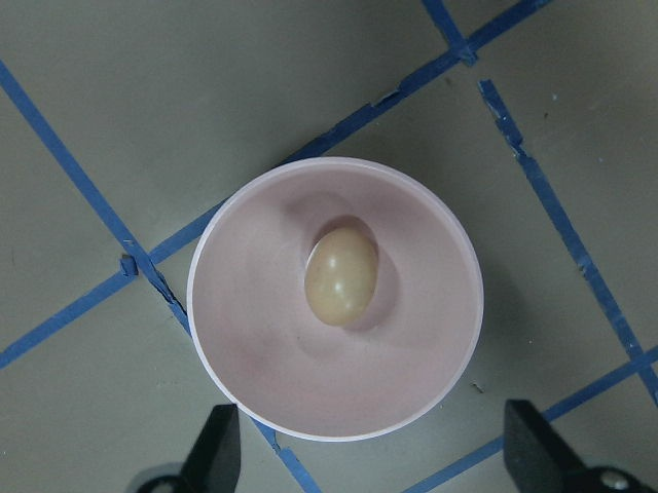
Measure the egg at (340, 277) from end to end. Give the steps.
Real size ≈ 5.7 cm
Edges: (334, 324), (348, 227)
Size in pixels = √((348 - 334)² + (324 - 227)²) = 98 px
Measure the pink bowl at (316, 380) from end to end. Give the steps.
Real size ≈ 14.7 cm
Edges: (187, 298), (482, 298)
Size in pixels = 482 - 187 = 295 px
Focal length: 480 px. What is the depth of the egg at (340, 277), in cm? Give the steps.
Depth = focal length · real size / size in pixels = 480 · 5.7 / 98 = 27.9 cm
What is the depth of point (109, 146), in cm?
29.1
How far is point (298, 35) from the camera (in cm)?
27.9
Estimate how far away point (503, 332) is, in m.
0.31
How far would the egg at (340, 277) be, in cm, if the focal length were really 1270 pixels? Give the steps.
Depth = focal length · real size / size in pixels = 1270 · 5.7 / 98 = 73.9 cm
